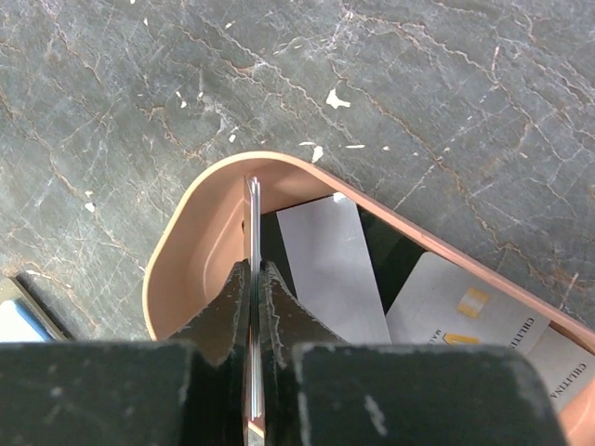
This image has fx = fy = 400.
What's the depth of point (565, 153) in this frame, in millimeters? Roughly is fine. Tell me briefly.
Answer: Roughly 168 mm.
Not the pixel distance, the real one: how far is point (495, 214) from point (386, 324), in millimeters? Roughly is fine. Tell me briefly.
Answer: The distance is about 65 mm.
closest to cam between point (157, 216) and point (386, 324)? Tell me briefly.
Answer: Point (386, 324), by the look of it.
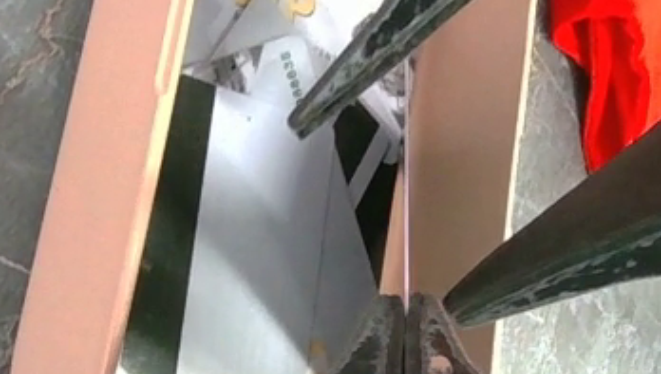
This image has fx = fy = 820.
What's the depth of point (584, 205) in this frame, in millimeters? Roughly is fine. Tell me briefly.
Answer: Roughly 150 mm.
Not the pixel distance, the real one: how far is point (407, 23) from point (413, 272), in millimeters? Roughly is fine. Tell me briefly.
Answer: The distance is about 105 mm.
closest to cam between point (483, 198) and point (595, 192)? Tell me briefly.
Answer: Point (595, 192), by the look of it.
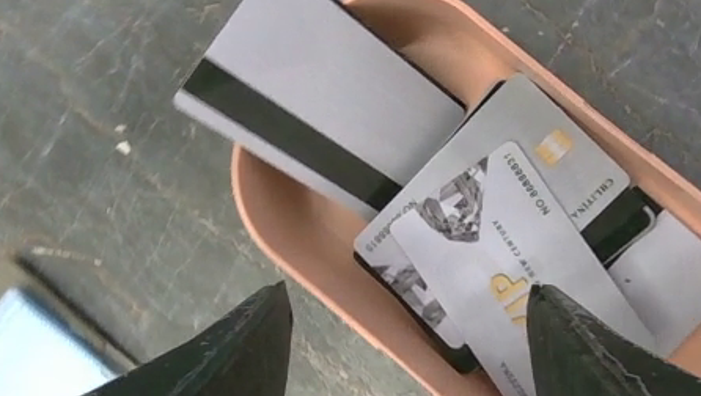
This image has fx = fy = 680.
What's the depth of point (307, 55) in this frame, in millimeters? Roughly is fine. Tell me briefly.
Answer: Roughly 217 mm.
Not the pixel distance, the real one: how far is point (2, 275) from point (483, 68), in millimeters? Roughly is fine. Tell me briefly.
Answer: The distance is about 217 mm.
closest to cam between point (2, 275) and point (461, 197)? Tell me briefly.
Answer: Point (461, 197), by the look of it.
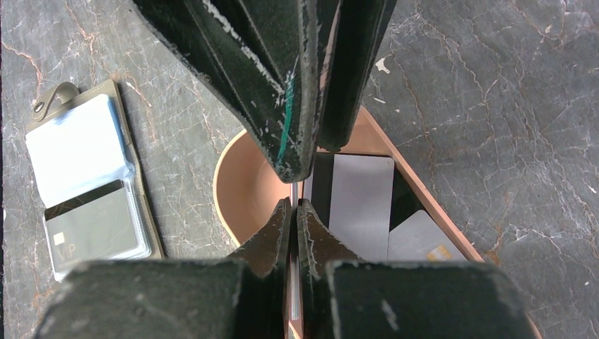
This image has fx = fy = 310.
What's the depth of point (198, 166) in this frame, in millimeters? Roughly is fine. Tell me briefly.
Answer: Roughly 230 mm.
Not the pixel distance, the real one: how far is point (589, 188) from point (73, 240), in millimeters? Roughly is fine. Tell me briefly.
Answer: The distance is about 351 mm.
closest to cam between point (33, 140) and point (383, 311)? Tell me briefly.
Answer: Point (383, 311), by the look of it.
